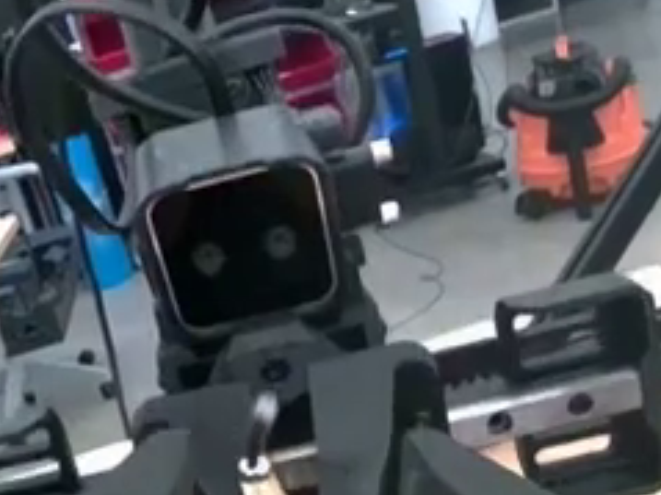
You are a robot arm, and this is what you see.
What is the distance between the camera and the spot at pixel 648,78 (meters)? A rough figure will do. approx. 3.78 m
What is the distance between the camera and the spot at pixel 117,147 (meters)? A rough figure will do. approx. 0.28 m
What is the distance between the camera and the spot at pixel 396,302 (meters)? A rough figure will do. approx. 3.13 m
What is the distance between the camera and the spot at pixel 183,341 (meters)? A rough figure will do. approx. 0.23 m
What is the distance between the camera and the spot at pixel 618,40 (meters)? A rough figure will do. approx. 4.40 m
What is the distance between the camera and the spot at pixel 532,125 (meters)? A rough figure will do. approx. 3.57 m
